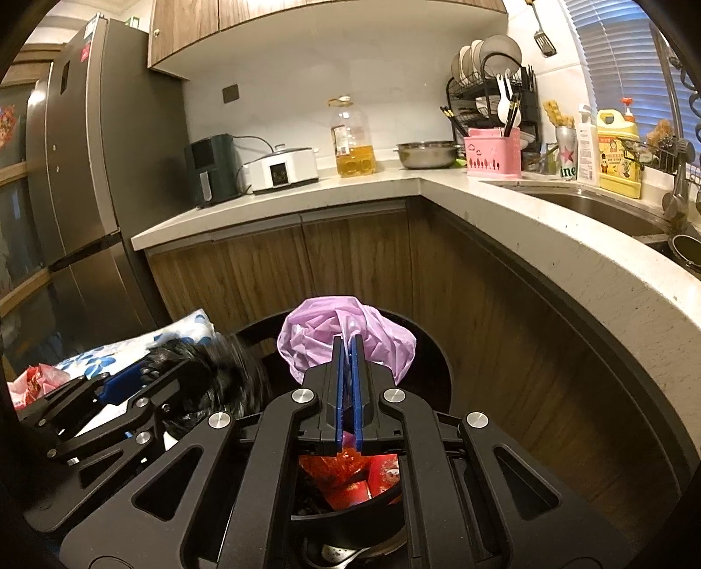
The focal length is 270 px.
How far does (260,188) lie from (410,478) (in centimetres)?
102.6

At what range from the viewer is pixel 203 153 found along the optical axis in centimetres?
92.8

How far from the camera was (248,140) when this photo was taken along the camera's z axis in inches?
43.68

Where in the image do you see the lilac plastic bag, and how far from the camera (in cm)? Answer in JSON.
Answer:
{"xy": [315, 336], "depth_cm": 13.7}

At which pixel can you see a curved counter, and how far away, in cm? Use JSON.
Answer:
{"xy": [569, 263], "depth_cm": 16.2}

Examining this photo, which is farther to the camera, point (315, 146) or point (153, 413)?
point (315, 146)

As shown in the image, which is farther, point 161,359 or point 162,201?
point 162,201

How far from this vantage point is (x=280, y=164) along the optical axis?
2.895 feet

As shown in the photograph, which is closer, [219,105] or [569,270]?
[569,270]

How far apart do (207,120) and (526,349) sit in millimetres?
1533

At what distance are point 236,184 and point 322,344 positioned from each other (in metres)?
1.14

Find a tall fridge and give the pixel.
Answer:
(88,197)

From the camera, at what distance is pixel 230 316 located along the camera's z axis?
0.87m

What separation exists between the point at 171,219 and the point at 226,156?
36.3 cm

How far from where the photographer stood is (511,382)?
32.5 cm

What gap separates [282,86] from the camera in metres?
1.01

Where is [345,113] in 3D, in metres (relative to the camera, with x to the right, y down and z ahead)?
(-0.010, -0.643, 0.895)

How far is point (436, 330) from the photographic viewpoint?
81.3 centimetres

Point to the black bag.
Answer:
(227,371)

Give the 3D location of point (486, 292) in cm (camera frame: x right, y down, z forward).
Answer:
(24.0, 2.4, 41.6)

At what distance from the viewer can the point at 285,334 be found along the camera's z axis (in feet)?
0.50
